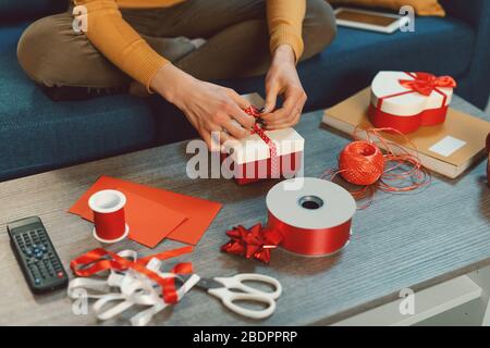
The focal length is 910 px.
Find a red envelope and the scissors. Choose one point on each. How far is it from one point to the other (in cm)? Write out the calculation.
Red envelope: pixel (162, 199), depth ≈ 129.9 cm
Scissors: pixel (242, 293), depth ≈ 112.9 cm
Difference in the image plane ≈ 15.9 cm
Depth difference = 129.9 − 112.9 = 17.0 cm
Distance = √(difference in the image plane² + depth difference²) = √(15.9² + 17.0²) = 23.3 cm
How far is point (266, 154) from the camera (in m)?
1.318
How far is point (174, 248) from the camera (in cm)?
120.4
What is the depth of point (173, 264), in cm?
117.7
